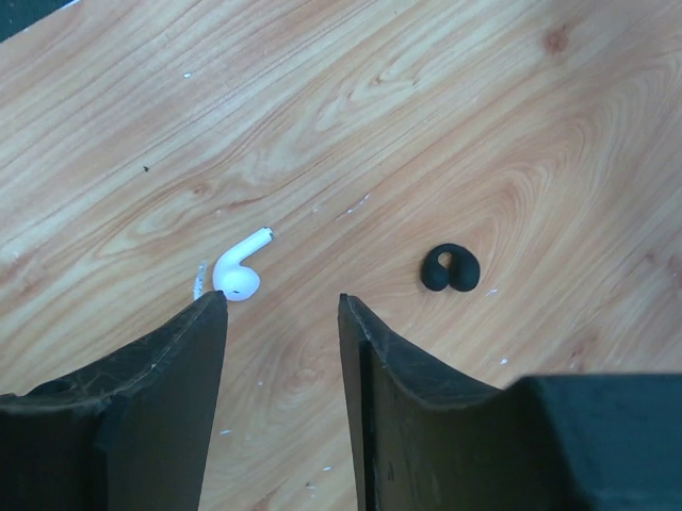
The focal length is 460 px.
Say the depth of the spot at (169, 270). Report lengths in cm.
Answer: I'd say 16.9cm.
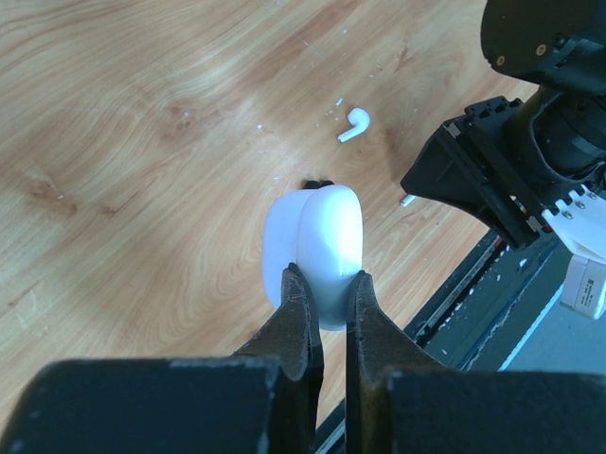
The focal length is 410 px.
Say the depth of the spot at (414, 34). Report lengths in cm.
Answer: I'd say 34.8cm.
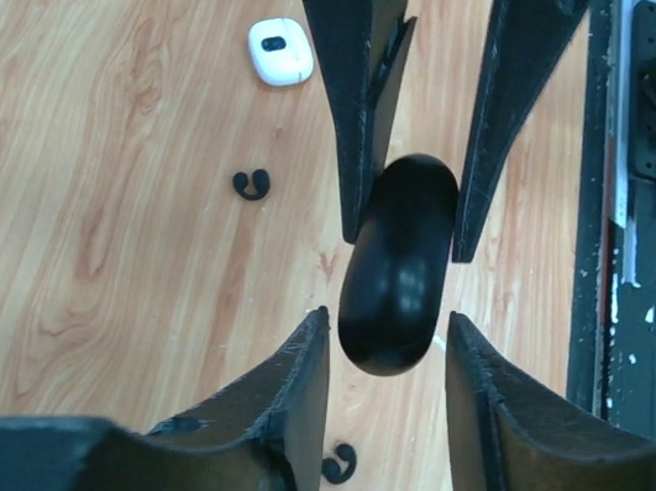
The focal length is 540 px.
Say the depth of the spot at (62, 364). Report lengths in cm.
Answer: I'd say 36.2cm.
